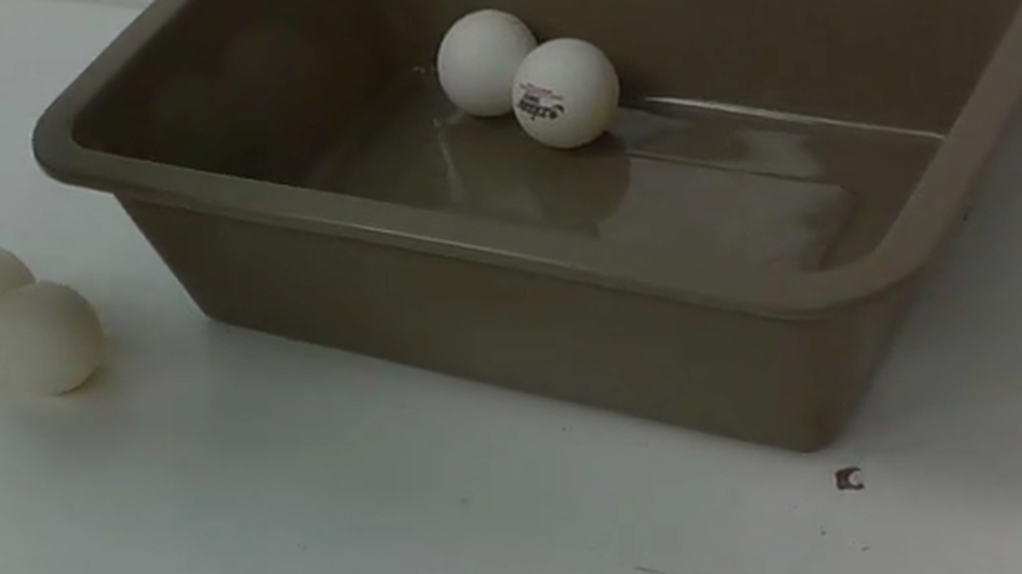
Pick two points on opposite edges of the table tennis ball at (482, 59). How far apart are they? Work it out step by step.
Actual size ≈ 3.9 cm
Endpoints: (463, 109), (500, 13)
Apparent size = √((500 − 463)² + (109 − 13)²) = 103 px
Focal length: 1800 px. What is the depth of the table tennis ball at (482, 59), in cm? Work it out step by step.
Depth = focal length × actual size / apparent size = 1800 × 3.9 / 103 = 68.2 cm
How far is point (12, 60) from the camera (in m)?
0.838
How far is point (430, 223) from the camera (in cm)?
53.8
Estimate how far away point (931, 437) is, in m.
0.552
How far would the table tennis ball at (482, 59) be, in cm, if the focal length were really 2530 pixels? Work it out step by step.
Depth = focal length × actual size / apparent size = 2530 × 3.9 / 103 = 95.8 cm
